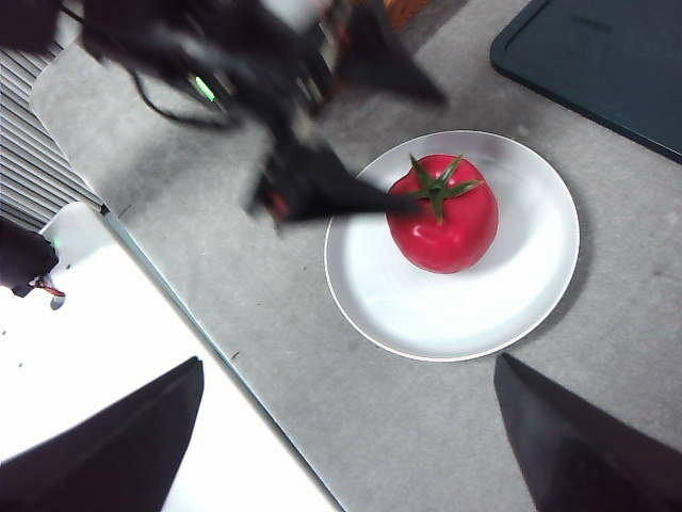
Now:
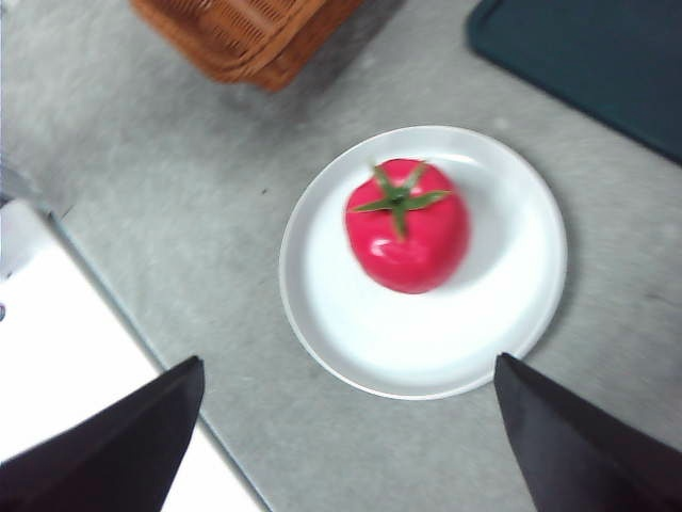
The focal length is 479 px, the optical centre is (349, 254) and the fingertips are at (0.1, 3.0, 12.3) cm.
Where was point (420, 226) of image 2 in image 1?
[455, 211]
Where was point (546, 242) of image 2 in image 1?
[563, 230]
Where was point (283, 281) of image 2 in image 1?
[327, 265]
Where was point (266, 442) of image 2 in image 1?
[309, 407]
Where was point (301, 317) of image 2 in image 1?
[342, 295]
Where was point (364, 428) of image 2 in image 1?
[399, 392]
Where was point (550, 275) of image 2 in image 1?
[567, 258]
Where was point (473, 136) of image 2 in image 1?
[499, 139]
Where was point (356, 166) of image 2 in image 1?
[393, 167]
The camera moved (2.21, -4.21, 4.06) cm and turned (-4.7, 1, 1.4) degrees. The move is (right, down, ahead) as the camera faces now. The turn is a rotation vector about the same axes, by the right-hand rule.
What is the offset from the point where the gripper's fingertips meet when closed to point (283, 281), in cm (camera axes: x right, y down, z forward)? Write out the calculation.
Match in image 1: (327, 265)
Lens distortion: small
With the camera's turn undone = (327, 265) rotated by (4.7, -1, -1.4) degrees = (318, 226)
Shift in y = 226 - 281 = -55 px
Pixels from centre = 226 - 254 = -28 px
Depth = (focal length × move down - pixels from centre × move ahead) / shift = (479 × (-4.21) - (-28) × 4.06) / (-55) = (-2016.59 - (-113.68)) / (-55) = -1902.91 / (-55) = 34.6 cm
Right of the camera = (x - centre x) × depth / focal length = (283 - 349) × 34.6 / 479 = -4.8 cm
Down from the camera = (y - centre y) × depth / focal length = (281 - 254) × 34.6 / 479 = 2.0 cm
Offset = (right, down, depth) - fingertips = (-4.8, 2.0, 34.6) - (0.1, 3.0, 12.3) = (-4.9, -1.0, 22.3) cm
Between the fingers? no
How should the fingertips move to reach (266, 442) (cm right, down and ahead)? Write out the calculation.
Match in image 1: (309, 407)
Lens distortion: small
With the camera's turn undone = (309, 407) rotated by (4.7, -1, -1.4) degrees = (305, 366)
Shift in y = 366 - 442 = -76 px
Pixels from centre = 366 - 254 = 112 px
Depth = (focal length × move down - pixels from centre × move ahead) / shift = (479 × (-4.21) - 112 × 4.06) / (-76) = (-2016.59 - 454.72) / (-76) = -2471.31 / (-76) = 32.5 cm
Right of the camera = (x - centre x) × depth / focal length = (266 - 349) × 32.5 / 479 = -5.6 cm
Down from the camera = (y - centre y) × depth / focal length = (442 - 254) × 32.5 / 479 = 12.8 cm
Offset = (right, down, depth) - fingertips = (-5.6, 12.8, 32.5) - (0.1, 3.0, 12.3) = (-5.7, 9.8, 20.2) cm
Between the fingers? no
